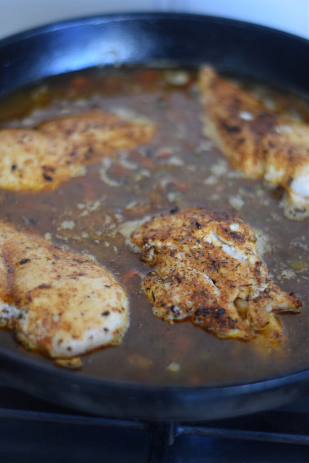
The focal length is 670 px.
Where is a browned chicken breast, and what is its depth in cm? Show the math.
Location: (211, 274)
Opposite edges: (141, 225), (280, 327)
Apparent size = √((280 - 141)² + (327 - 225)²) = 172 px
Real size ≈ 11.0 cm
Depth = focal length × real size / apparent size = 670 × 11.0 / 172 = 42.8 cm
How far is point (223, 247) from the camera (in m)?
0.447
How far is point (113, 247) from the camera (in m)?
0.458
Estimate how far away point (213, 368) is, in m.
0.397
